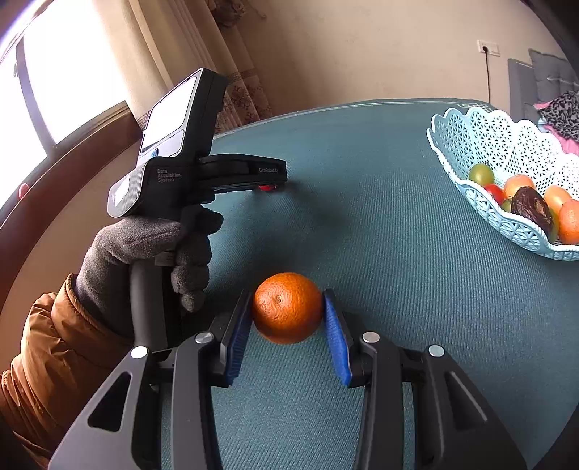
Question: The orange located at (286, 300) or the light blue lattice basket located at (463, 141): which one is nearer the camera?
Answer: That's the orange.

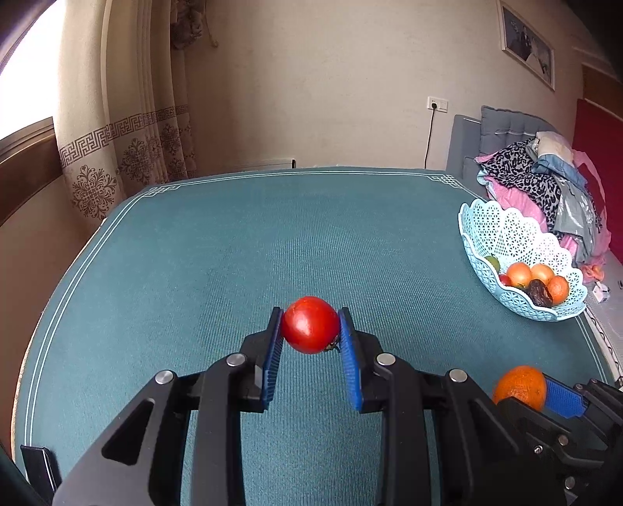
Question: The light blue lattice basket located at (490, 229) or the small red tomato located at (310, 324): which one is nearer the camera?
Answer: That's the small red tomato.

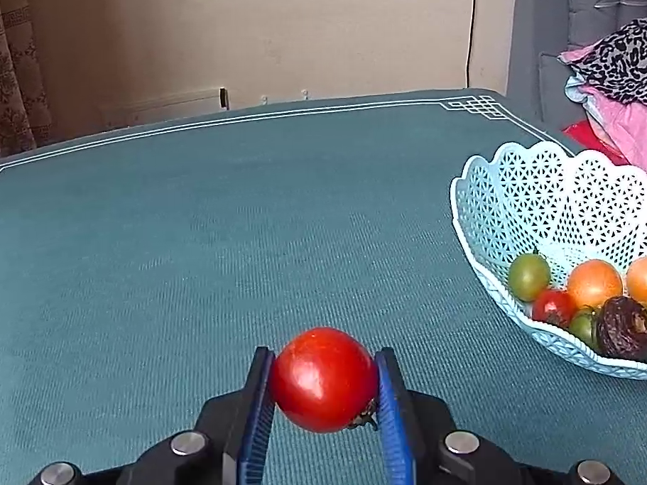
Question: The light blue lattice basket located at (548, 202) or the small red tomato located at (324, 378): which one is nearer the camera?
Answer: That's the small red tomato.

